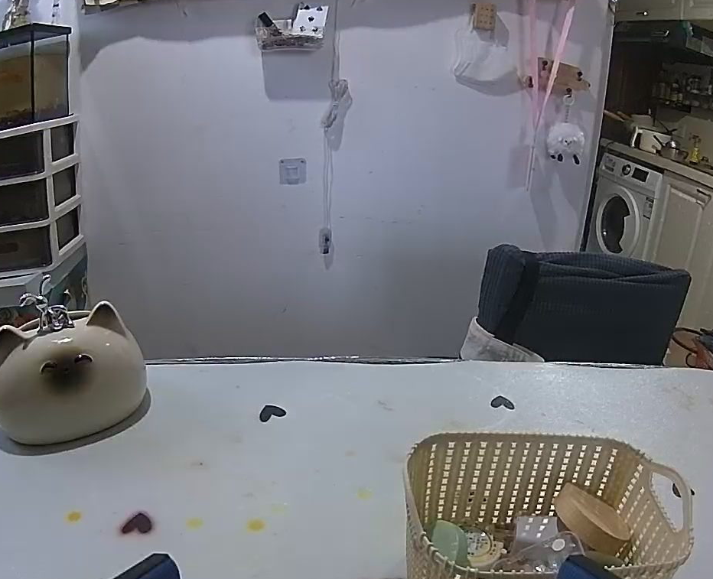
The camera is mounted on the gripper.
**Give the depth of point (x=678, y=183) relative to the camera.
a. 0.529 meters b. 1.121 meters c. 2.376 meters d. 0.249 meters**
c. 2.376 meters

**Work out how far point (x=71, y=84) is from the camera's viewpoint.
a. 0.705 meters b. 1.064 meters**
b. 1.064 meters

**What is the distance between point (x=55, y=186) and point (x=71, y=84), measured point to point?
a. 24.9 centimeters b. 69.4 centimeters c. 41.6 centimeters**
a. 24.9 centimeters

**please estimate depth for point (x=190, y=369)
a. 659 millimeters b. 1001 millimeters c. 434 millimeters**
a. 659 millimeters

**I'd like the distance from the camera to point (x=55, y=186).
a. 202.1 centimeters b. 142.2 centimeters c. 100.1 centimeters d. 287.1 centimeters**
c. 100.1 centimeters

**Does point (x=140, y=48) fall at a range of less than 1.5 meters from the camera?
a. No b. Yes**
b. Yes

